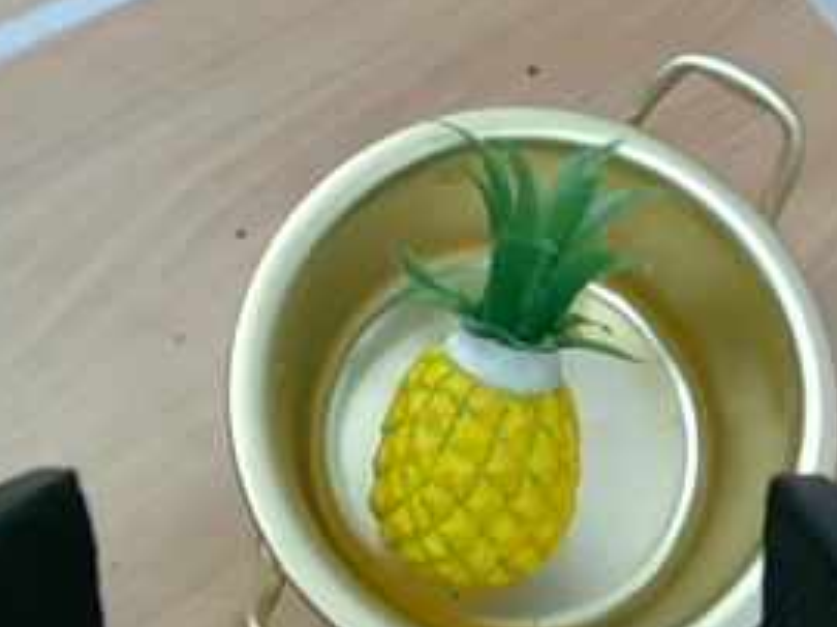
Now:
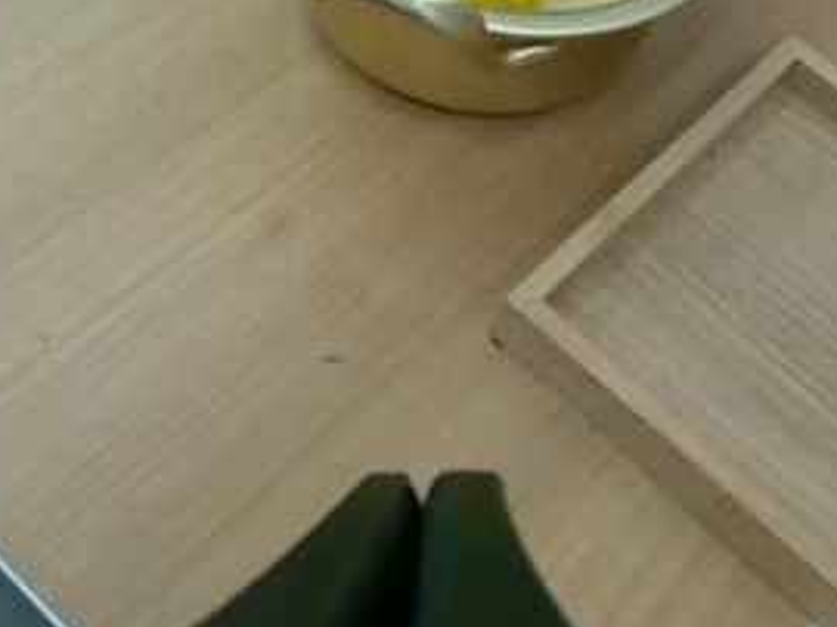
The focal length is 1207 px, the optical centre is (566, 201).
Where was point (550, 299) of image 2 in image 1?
out of view
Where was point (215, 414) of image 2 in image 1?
out of view
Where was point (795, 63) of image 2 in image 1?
out of view
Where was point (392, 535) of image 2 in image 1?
on the gripper
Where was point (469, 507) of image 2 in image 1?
on the gripper
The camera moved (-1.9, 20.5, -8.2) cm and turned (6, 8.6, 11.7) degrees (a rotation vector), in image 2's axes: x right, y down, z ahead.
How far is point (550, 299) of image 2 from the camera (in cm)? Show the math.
In image 1: out of view, so can't triangulate
Estimated depth ≈ 36.8 cm
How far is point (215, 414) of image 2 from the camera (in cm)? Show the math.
In image 1: out of view, so can't triangulate
Estimated depth ≈ 34.2 cm
